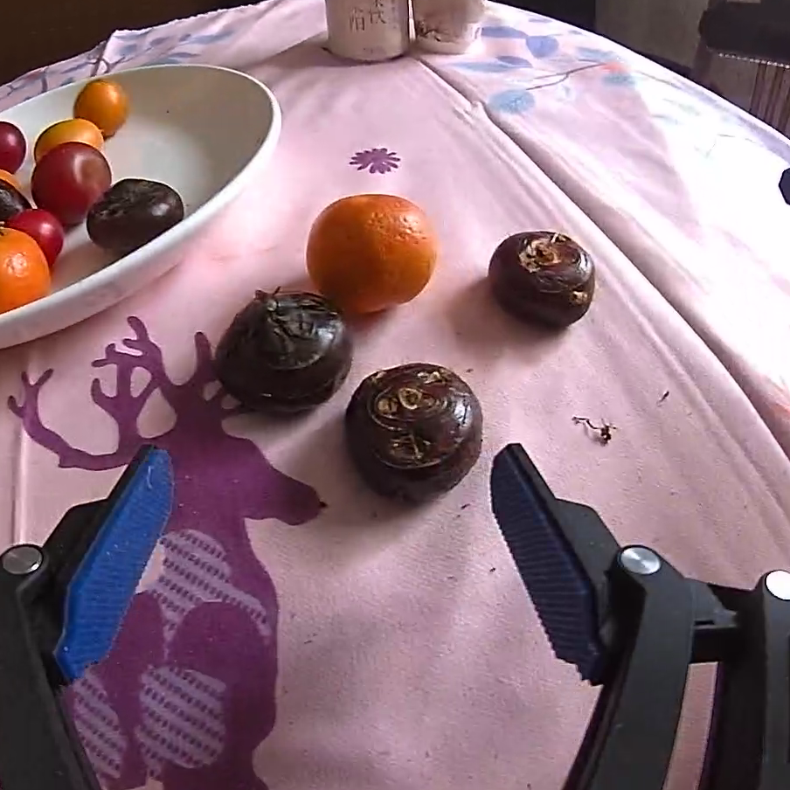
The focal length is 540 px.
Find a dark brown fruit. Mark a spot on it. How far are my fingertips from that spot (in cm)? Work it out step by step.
Where the fingertips would meet: pixel (330, 457), depth ≈ 13.1 cm
Dark brown fruit: pixel (412, 419), depth ≈ 14.1 cm
Ahead = object depth − fingertip depth = 14.1 − 13.1 = 1.0 cm
Right of the fingertips ≈ 2.2 cm
Down from the fingertips ≈ -0.8 cm
Distance = √(ahead² + right² + down²) = √(1.0² + 2.2² + (-0.8)²) = 2.5 cm
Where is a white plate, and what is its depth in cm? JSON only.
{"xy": [198, 130], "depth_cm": 30.1}
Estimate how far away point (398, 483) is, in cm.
13.7
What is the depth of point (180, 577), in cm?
13.4
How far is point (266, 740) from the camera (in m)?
0.101
